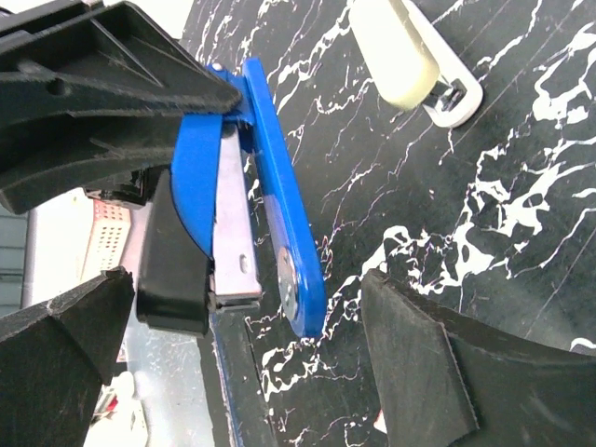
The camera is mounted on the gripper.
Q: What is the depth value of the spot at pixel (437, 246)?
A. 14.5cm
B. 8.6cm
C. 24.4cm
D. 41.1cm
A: C
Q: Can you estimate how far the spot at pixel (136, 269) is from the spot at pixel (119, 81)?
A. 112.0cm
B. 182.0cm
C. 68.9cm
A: C
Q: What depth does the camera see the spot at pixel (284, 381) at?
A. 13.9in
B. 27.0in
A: A
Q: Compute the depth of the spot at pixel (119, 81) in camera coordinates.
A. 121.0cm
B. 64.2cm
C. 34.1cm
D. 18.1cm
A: D
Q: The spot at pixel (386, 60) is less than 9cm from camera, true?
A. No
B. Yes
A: A
